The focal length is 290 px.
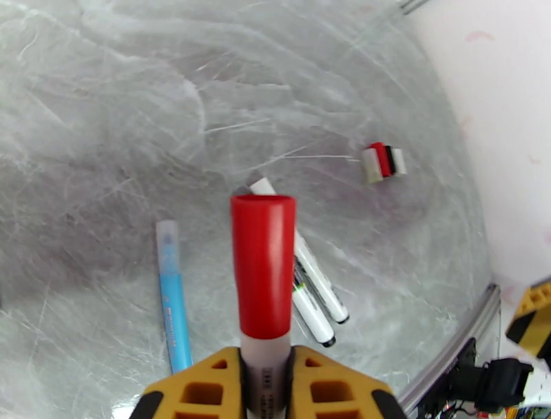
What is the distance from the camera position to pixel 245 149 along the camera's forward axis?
23.2cm

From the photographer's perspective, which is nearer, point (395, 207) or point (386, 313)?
point (386, 313)

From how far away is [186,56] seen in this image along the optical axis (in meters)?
0.22

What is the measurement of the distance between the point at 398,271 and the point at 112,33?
0.38 metres

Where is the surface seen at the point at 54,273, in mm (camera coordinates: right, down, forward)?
(-145, 38, 149)

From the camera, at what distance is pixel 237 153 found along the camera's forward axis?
0.23 m

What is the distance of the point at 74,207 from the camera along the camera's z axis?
16.3cm

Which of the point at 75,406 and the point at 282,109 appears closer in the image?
the point at 75,406

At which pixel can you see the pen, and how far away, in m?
(264, 390), 0.077 m

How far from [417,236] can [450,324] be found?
0.17 metres

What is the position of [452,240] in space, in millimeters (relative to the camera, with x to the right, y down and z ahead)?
(285, 36, 378)

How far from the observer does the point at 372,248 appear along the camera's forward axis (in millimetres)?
285

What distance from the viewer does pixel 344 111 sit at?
298 millimetres

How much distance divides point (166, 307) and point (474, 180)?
58.7cm

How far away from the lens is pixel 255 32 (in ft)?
0.85

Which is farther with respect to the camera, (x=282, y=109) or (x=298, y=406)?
(x=282, y=109)

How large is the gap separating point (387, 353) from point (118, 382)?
0.893ft

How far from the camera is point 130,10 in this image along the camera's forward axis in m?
0.20
